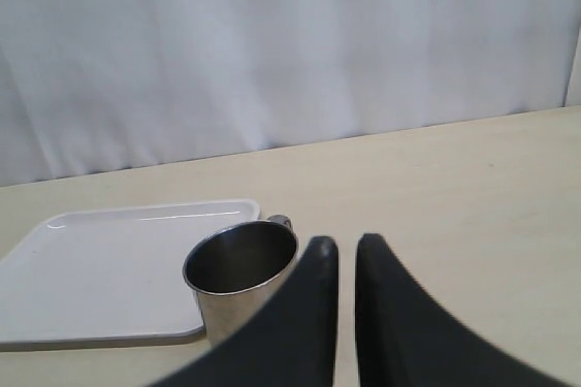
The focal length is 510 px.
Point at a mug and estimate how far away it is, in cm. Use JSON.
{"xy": [239, 264], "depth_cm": 40.9}
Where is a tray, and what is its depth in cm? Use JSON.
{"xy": [93, 279], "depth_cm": 50.3}
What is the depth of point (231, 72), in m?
0.68
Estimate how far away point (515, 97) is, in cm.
71.5
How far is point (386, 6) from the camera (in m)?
0.64
